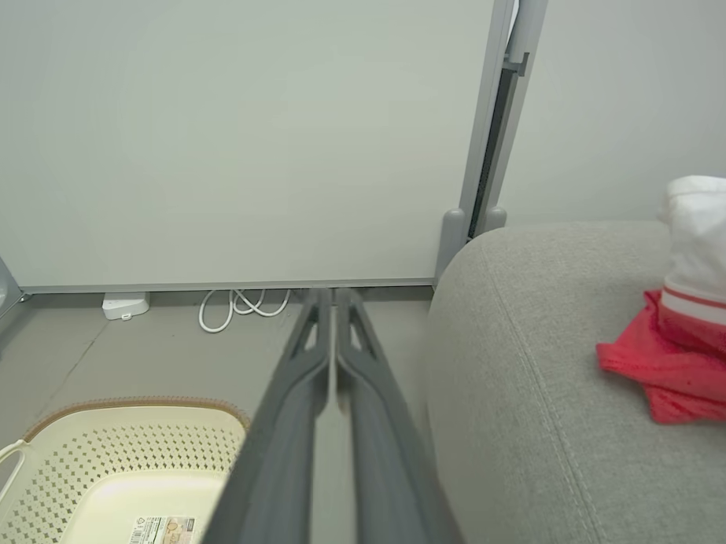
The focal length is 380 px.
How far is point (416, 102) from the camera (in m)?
0.602
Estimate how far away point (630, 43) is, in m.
0.545
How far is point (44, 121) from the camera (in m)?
0.616
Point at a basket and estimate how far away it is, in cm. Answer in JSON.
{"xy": [105, 501], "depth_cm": 52.7}
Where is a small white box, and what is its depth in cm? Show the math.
Position in the image: (123, 305)
Edge pixels: (102, 307), (148, 305)
Span in the image = √((148 - 102)² + (307 - 305)²) = 46 px
True span ≈ 9.7 cm
Depth = focal length × true span / span in the image = 380 × 9.7 / 46 = 80.1 cm
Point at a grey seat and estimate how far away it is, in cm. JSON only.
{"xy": [584, 486], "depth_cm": 21.9}
